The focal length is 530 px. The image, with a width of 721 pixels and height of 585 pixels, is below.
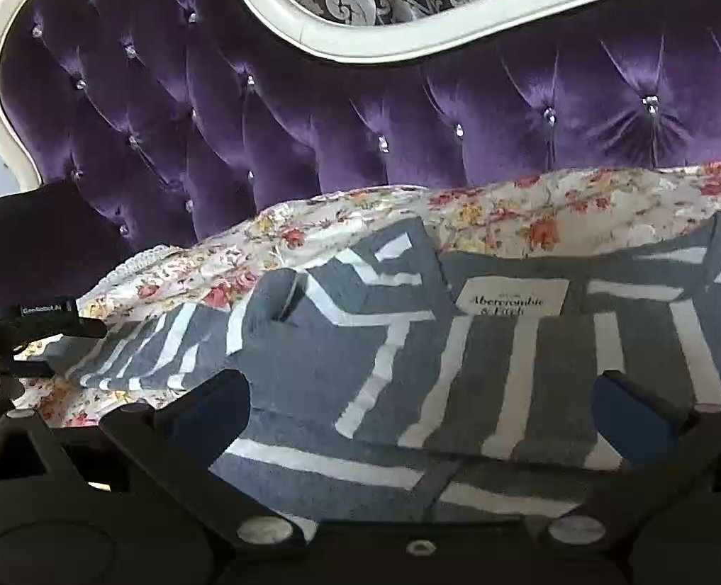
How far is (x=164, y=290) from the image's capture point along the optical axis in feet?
1.745

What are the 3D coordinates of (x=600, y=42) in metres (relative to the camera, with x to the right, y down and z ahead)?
(0.202, -0.214, 0.382)

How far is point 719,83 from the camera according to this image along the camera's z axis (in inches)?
13.18

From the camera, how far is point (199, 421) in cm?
10.7

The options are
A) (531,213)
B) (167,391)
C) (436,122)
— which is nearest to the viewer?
(167,391)

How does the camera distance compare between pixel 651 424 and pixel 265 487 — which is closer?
pixel 651 424

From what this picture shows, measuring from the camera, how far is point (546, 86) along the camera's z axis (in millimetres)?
427

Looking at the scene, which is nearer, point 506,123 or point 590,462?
point 590,462

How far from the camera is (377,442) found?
247mm

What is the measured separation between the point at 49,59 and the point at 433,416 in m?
0.722

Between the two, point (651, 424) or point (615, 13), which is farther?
point (615, 13)

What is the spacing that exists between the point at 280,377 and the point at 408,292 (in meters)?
0.103

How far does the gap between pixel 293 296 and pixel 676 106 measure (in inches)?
13.84

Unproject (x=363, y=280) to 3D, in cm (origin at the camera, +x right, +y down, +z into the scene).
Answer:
(0.2, -0.9, 39.4)

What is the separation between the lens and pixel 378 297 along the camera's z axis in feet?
1.192

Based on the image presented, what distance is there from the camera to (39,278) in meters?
0.615

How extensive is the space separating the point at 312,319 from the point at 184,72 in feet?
1.424

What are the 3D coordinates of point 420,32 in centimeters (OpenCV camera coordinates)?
(5.8, -27.2, 50.5)

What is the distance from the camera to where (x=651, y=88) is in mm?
371

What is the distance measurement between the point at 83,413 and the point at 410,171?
1.320 ft

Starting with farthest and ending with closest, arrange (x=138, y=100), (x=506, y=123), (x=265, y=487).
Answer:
(x=138, y=100) → (x=506, y=123) → (x=265, y=487)

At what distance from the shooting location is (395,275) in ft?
1.245

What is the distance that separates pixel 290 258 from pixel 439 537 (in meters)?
0.435
